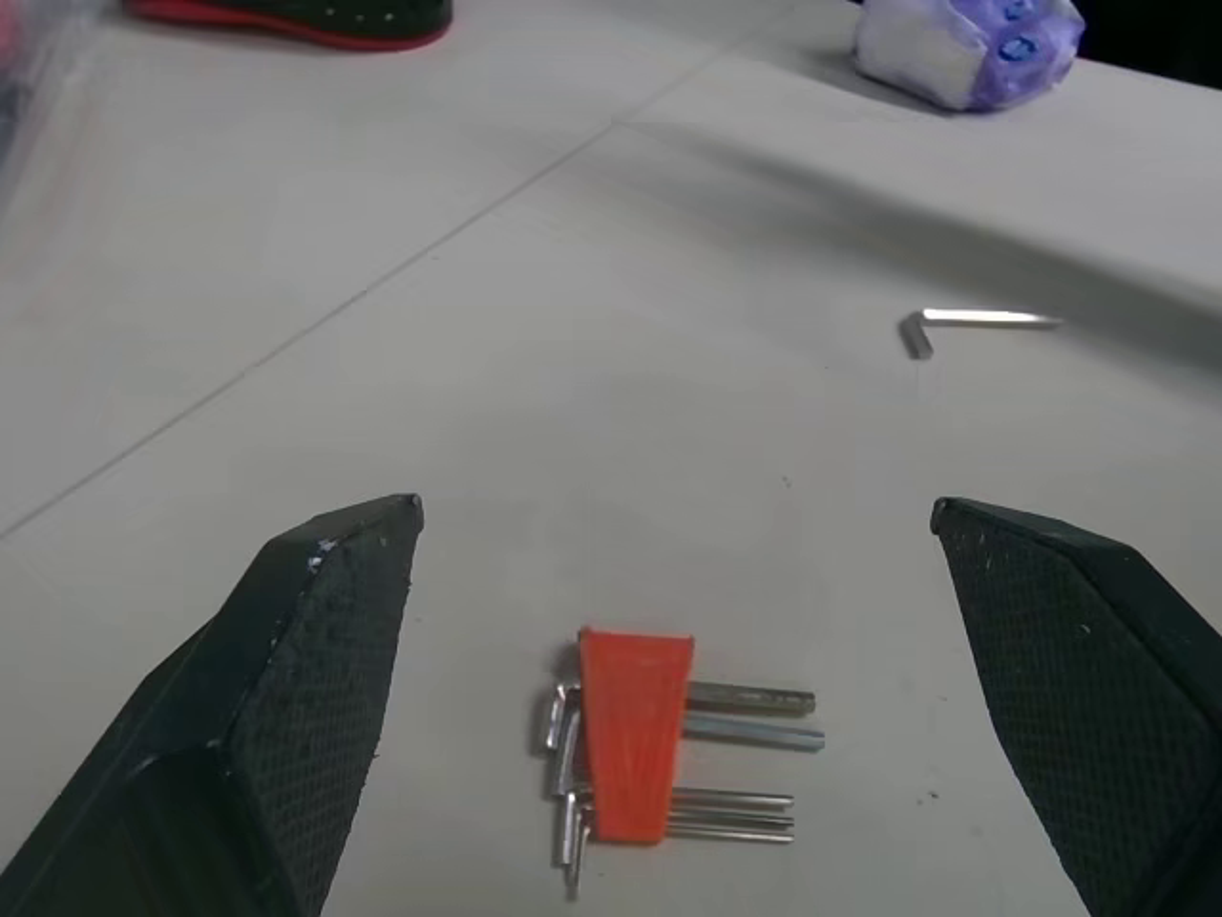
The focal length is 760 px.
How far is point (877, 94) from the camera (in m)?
0.491
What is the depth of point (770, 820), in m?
0.165
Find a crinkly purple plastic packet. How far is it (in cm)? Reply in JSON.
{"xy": [969, 56], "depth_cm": 46.1}
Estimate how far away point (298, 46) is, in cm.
46.1
